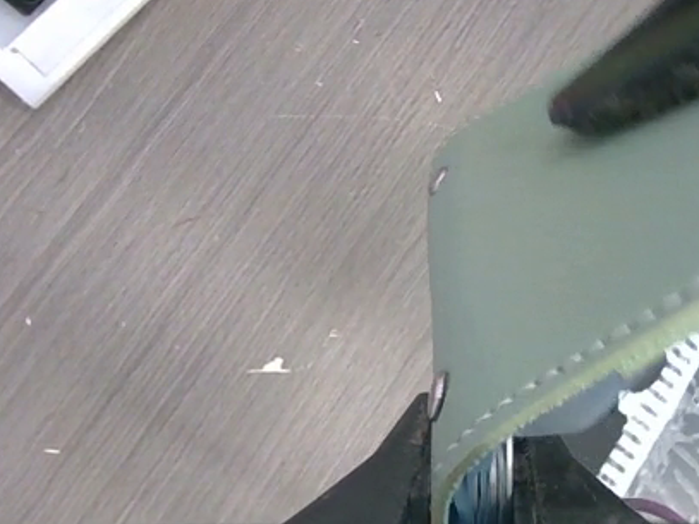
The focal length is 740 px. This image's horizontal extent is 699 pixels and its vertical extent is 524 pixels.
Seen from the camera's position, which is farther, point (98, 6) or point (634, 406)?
point (634, 406)

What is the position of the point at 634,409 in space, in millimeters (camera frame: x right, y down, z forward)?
(190, 98, 468)

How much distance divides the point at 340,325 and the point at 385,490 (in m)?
0.351

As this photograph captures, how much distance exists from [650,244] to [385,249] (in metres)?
0.354

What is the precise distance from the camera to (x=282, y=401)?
437 millimetres

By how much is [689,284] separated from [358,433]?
0.368 metres

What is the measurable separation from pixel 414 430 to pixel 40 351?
34.5cm

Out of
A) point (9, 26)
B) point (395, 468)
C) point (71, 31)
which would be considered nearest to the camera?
point (395, 468)

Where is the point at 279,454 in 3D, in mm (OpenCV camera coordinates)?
(-39, 111, 434)

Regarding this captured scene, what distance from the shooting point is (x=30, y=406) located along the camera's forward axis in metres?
0.417

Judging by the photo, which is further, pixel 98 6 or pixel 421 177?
pixel 421 177

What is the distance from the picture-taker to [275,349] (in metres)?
0.438

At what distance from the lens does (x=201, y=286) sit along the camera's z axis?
43.4 centimetres

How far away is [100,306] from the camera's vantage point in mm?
426

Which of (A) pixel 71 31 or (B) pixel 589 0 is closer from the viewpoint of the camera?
(A) pixel 71 31

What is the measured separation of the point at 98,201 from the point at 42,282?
51 mm

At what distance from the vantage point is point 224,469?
42.9cm

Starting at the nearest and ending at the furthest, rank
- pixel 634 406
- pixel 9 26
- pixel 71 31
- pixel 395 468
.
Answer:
pixel 395 468, pixel 71 31, pixel 9 26, pixel 634 406

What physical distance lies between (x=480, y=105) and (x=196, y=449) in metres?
0.265

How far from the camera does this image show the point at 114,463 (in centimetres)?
42.1

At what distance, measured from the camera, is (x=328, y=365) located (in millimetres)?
442

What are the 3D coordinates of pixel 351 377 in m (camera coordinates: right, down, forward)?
(0.002, 0.068, 0.444)

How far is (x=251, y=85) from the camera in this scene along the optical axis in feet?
1.465
